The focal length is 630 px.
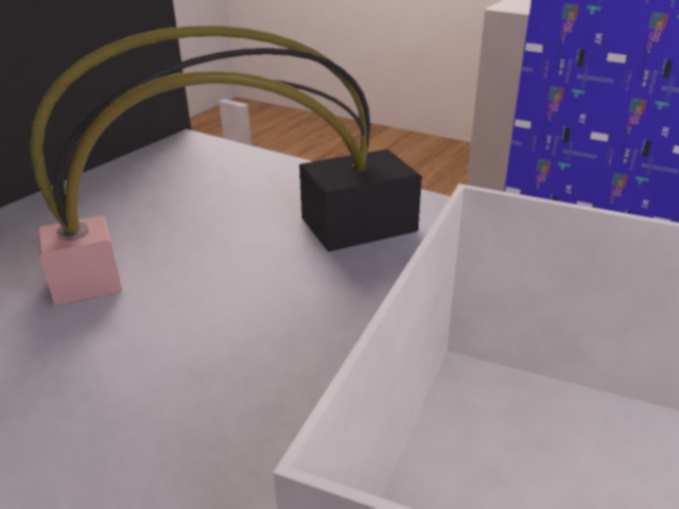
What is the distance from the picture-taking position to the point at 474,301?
0.536 meters

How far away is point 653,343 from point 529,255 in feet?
0.396

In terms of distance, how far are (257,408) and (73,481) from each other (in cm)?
14.1

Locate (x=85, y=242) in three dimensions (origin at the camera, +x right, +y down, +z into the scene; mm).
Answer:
(-248, -12, 634)

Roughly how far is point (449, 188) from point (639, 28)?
2398 mm

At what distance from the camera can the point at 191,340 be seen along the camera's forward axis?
0.600 metres

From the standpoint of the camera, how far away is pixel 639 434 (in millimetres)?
485

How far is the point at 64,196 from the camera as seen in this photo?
0.633 metres

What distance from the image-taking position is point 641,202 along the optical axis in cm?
58.7

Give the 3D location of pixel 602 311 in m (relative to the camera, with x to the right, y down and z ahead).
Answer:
(0.210, 0.046, 0.489)

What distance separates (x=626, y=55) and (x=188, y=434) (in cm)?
48.7

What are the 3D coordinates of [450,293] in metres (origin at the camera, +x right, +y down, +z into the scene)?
(0.095, 0.033, 0.529)

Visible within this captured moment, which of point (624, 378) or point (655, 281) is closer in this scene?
point (655, 281)

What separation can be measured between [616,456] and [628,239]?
0.548 ft

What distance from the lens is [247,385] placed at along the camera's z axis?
0.547 meters

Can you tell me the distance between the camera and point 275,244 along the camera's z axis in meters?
0.748

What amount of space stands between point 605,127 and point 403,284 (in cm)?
31.7

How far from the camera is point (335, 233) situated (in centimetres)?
72.1

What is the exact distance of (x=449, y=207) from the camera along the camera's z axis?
1.506 ft
